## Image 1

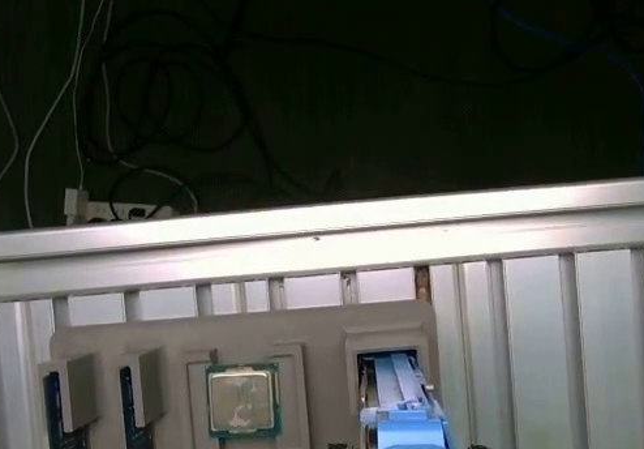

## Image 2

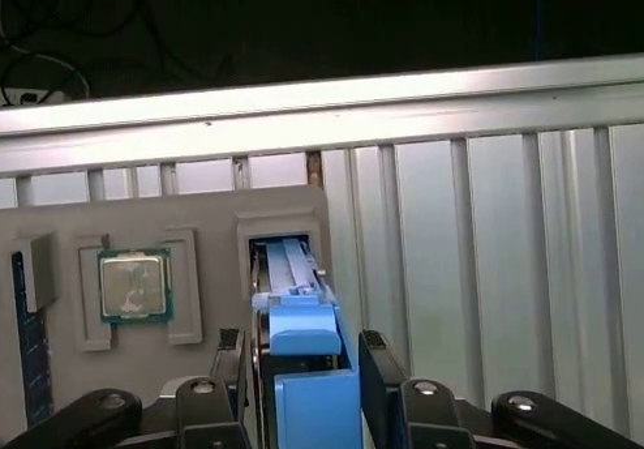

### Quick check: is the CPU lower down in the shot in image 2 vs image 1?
no

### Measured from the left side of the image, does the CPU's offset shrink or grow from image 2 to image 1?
grow

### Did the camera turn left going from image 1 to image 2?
no

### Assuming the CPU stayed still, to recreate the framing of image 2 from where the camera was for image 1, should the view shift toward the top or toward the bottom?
toward the bottom

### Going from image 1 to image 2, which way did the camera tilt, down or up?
down

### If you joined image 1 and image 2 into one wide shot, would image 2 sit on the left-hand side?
no

